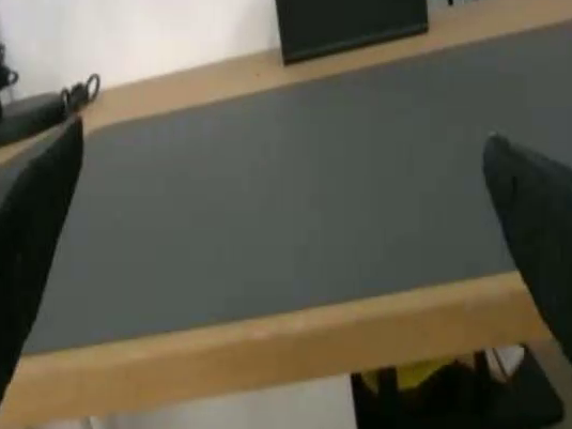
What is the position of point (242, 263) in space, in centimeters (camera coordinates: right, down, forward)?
(-2.6, 2.1, 31.0)

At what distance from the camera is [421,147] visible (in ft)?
1.266

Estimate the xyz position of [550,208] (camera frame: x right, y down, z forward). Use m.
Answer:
(0.051, -0.001, 0.106)

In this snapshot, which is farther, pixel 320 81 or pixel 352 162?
pixel 320 81

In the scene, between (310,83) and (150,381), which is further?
(310,83)

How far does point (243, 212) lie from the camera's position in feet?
1.184

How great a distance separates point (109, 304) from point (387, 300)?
0.517 feet

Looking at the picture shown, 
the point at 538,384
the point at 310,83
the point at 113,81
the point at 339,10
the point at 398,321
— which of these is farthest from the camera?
the point at 538,384

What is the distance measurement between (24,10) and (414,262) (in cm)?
80.2

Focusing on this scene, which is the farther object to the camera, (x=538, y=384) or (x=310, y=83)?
(x=538, y=384)

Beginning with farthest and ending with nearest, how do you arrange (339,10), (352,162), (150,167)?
(339,10), (150,167), (352,162)

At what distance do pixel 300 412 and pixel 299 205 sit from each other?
0.781m

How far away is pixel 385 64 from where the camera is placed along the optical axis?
595mm

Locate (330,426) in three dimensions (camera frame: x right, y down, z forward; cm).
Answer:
(8.6, 31.5, 108.3)

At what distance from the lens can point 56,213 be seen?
11.0 cm

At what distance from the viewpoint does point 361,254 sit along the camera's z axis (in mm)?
292

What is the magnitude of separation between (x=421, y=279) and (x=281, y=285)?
0.235 ft

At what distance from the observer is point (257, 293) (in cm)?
28.3

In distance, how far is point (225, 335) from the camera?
0.863 ft

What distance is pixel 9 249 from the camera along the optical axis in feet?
0.298

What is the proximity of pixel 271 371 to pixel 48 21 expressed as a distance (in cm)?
75.8

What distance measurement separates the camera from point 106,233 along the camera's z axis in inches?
14.85

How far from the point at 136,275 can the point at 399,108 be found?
257mm
